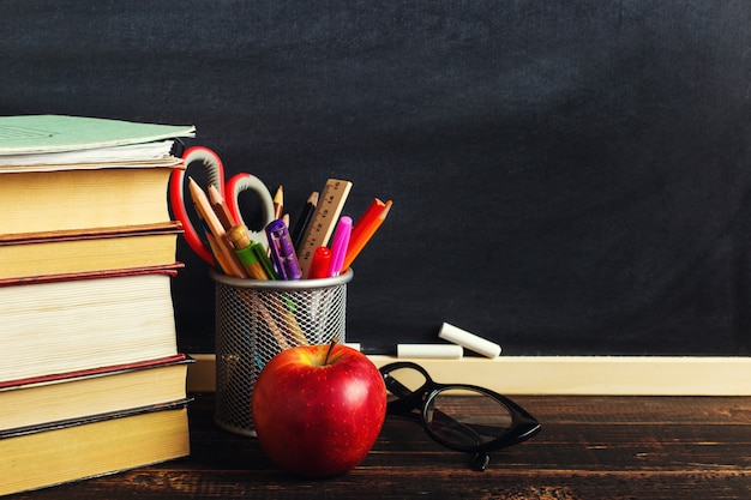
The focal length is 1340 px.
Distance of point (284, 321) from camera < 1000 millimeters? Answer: Yes
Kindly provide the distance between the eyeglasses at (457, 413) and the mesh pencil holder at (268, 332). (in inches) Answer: 5.3 inches
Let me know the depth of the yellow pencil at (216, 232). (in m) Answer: 0.824 meters
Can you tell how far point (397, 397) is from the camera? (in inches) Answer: 35.6 inches
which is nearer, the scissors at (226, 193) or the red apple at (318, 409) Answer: The red apple
